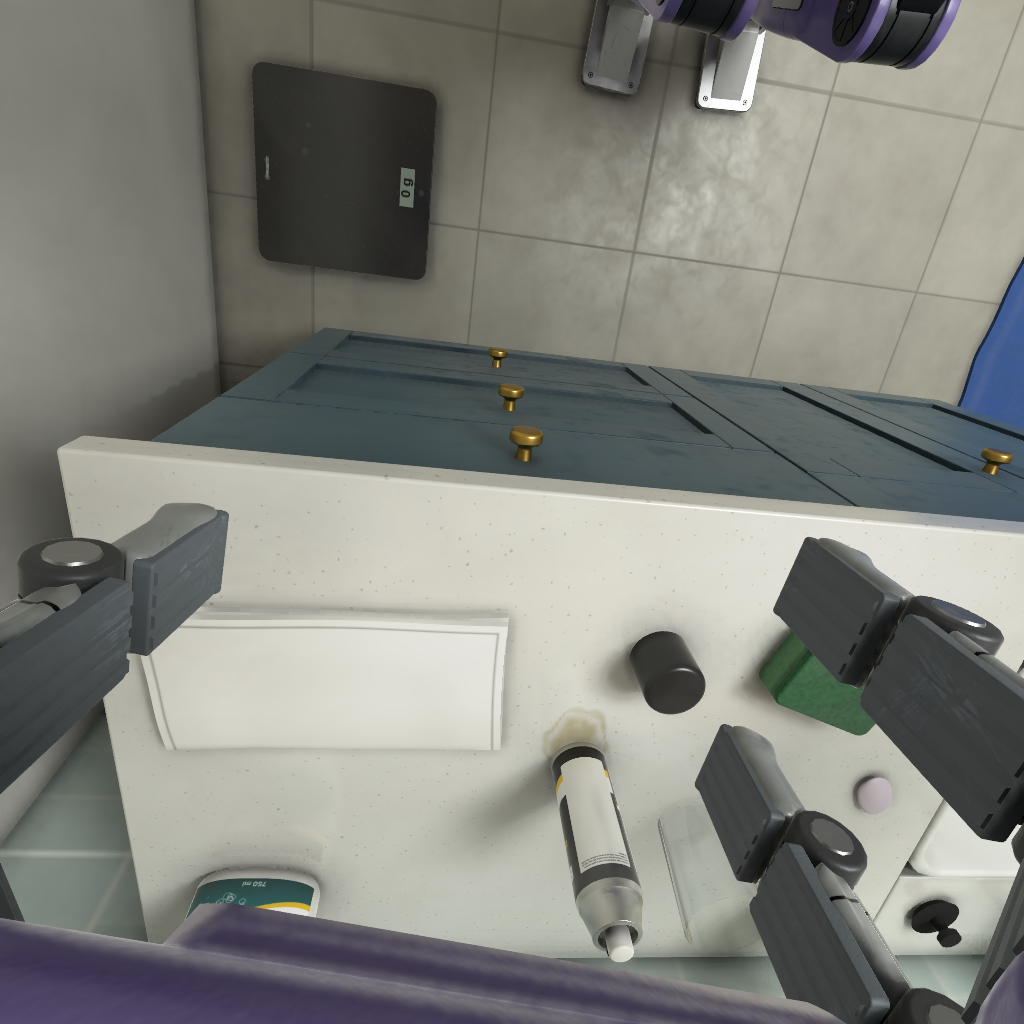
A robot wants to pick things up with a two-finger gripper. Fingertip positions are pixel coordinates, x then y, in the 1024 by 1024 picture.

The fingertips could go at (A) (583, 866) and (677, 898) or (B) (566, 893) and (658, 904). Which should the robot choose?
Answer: B

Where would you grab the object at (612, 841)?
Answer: [[562, 912], [657, 892]]

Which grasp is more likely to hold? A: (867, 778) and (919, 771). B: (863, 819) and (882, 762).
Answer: B

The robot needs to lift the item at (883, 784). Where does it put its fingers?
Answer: [[842, 804], [902, 778]]

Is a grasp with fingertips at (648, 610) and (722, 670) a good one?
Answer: No

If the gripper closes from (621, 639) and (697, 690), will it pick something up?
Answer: Yes

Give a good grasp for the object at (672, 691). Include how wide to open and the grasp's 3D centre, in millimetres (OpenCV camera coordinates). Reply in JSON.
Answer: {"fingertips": [[622, 680], [703, 645]], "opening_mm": 67, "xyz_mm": [116, 116, 462]}

